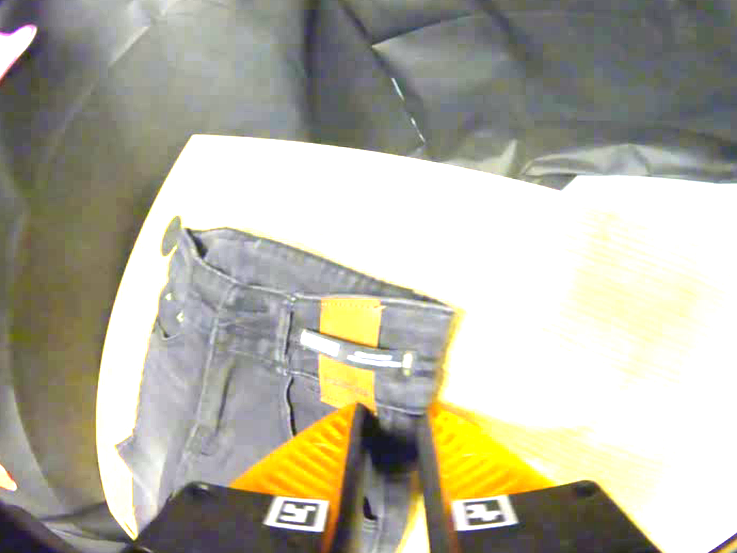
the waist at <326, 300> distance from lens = 7.3 inches
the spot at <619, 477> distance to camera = 3.7 inches
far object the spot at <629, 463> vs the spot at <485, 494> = The spot at <629, 463>
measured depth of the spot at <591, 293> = 5.0 inches
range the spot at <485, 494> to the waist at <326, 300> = 5.4 inches
